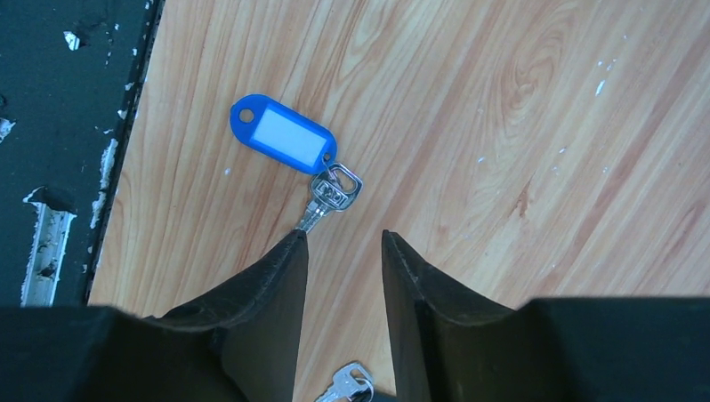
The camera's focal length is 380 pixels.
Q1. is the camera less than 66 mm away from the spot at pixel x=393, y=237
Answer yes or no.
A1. no

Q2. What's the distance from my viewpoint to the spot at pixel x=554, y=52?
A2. 19.2 cm

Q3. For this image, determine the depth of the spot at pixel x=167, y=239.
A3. 16.8 cm

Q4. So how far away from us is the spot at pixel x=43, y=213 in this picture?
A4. 14.7 cm

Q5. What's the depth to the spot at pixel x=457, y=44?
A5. 17.5 cm

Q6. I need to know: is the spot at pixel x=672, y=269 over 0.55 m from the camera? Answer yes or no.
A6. no

